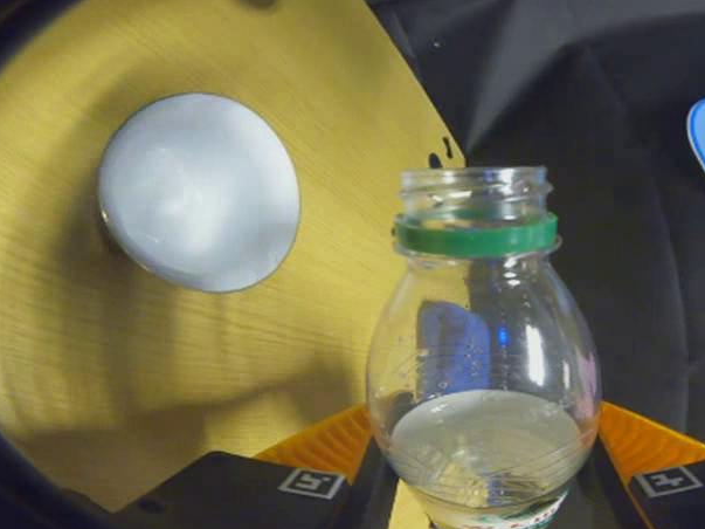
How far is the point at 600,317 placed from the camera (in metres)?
0.332

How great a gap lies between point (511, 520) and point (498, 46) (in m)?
0.695

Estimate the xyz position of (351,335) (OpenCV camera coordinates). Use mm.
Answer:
(-2, 54, 241)

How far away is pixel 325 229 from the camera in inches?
9.63

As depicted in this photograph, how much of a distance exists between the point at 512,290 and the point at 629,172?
0.432 metres

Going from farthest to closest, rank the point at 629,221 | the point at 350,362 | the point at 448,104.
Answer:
the point at 448,104 > the point at 629,221 > the point at 350,362

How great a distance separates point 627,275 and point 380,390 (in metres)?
0.380

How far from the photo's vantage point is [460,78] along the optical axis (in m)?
0.548

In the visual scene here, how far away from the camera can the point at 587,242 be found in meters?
0.370

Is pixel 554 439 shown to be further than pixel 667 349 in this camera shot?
No

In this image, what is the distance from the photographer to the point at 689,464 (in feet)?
0.140

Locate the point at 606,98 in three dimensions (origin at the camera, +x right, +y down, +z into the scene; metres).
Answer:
(0.344, -0.298, 0.369)

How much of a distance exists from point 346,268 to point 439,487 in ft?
0.622

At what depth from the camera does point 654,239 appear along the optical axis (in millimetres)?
298

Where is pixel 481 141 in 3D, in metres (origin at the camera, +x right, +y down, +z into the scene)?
(0.210, -0.251, 0.561)

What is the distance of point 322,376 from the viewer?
20.5 cm

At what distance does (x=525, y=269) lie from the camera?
0.075 metres

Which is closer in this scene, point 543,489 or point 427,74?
point 543,489

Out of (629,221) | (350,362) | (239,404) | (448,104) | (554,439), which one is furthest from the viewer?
(448,104)

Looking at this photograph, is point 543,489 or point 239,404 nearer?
point 543,489

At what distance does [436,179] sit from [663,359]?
1.245ft

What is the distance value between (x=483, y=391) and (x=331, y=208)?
0.662 feet

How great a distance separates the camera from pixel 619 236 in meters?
0.337
